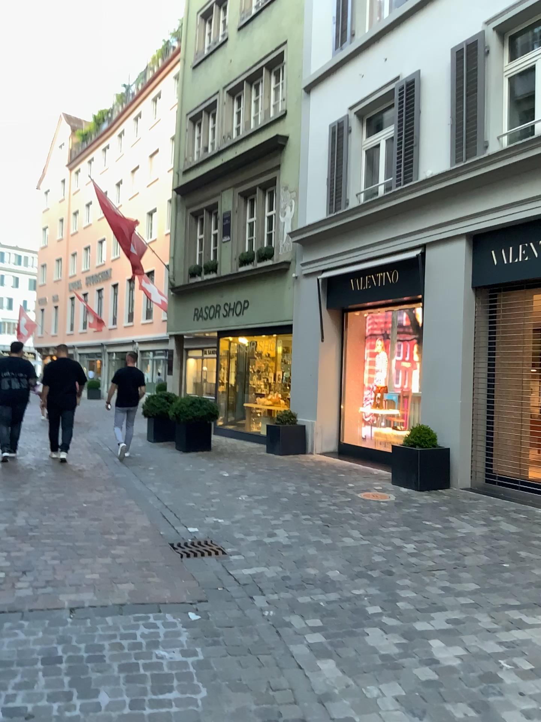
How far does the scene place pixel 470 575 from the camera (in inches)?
161

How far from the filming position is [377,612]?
11.2 feet

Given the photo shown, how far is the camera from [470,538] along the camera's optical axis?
4.90m

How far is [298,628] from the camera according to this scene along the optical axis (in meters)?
3.16

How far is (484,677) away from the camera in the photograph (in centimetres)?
272

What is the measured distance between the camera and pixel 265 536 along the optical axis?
4879 millimetres

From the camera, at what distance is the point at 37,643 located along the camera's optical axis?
2.81 metres

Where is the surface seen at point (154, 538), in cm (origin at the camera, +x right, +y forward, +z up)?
(-90, 471, -146)

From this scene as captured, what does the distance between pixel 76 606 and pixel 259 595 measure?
1.06 metres

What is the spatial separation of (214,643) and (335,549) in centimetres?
178

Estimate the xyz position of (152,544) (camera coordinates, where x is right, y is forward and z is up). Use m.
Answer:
(-0.89, 4.55, -1.45)

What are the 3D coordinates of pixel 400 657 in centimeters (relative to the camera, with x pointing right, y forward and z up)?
(63, 289, -146)

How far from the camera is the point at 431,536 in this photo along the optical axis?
494cm

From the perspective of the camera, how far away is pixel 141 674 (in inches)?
102
